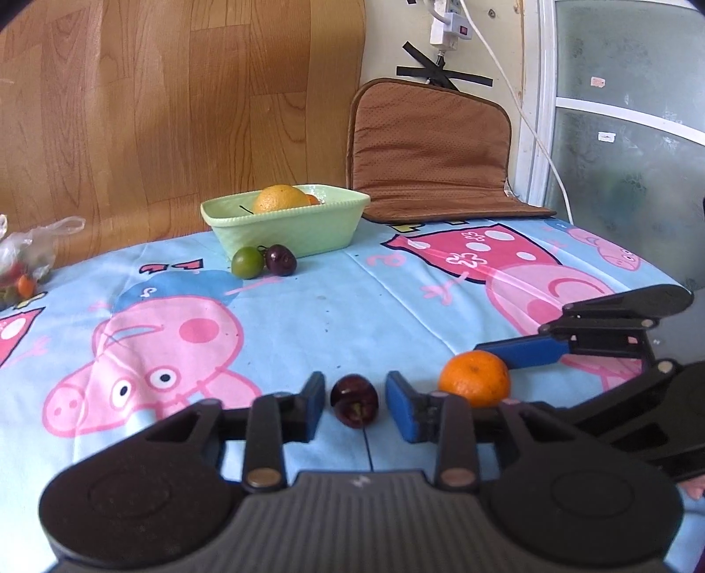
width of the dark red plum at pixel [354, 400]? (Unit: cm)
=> 2.2 cm
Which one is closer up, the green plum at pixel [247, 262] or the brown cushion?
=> the green plum
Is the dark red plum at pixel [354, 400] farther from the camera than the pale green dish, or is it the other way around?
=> the pale green dish
